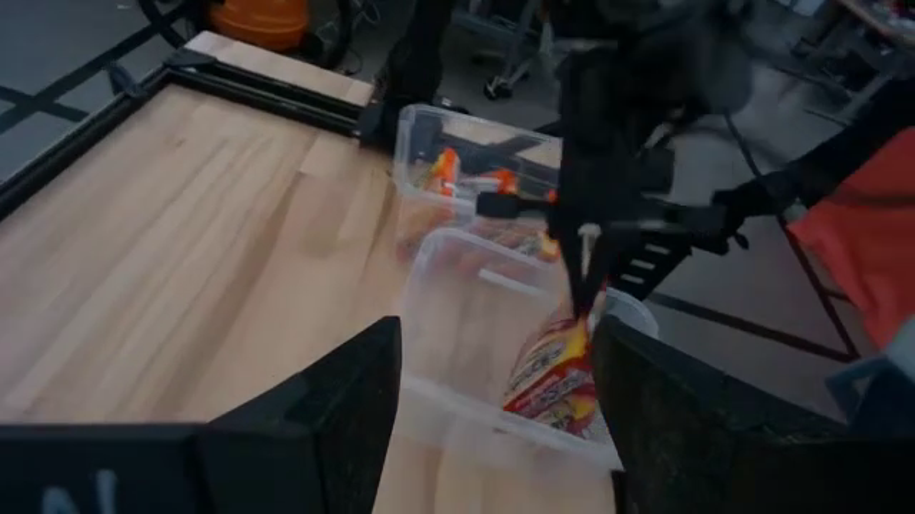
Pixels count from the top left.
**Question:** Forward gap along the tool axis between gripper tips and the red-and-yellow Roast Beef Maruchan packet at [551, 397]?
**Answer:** 9.7 inches

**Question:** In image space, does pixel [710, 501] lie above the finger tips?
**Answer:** no

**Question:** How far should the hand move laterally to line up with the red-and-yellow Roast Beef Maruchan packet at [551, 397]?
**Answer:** 2.7 inches to the right

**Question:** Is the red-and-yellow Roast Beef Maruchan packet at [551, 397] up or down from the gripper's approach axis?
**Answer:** down

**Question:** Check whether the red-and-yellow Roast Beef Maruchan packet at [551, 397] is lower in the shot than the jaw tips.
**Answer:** yes

